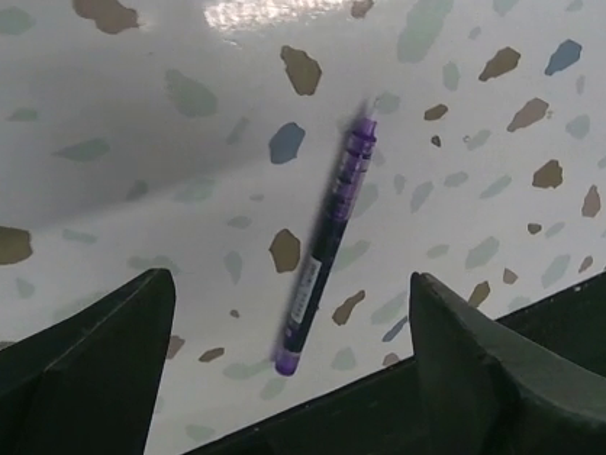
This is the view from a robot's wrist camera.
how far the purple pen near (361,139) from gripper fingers 6.8 centimeters
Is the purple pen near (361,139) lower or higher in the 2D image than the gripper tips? higher
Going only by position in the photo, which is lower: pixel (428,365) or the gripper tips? pixel (428,365)
